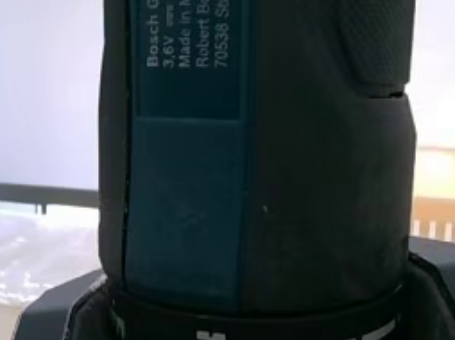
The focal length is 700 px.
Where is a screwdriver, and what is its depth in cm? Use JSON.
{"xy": [260, 81], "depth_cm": 7.1}
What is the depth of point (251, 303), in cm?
7.7
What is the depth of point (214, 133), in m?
0.073
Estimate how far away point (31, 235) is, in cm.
71.4
